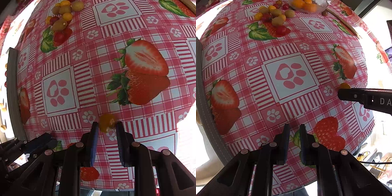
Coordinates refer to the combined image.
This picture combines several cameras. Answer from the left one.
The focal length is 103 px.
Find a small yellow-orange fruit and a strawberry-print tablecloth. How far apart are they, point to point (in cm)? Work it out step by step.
Small yellow-orange fruit: at (107, 122), depth ≈ 12.0 cm
Strawberry-print tablecloth: at (142, 26), depth ≈ 11.8 cm
Gap in the image plane ≈ 14.4 cm
Depth gap = 12.0 - 11.8 = 0.2 cm
Total distance = √(gap in the image plane² + depth gap²) = √(14.4² + 0.2²) = 14.4 cm
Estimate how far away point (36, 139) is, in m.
0.13
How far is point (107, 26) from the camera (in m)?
0.13
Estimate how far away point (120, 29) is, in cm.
12.6
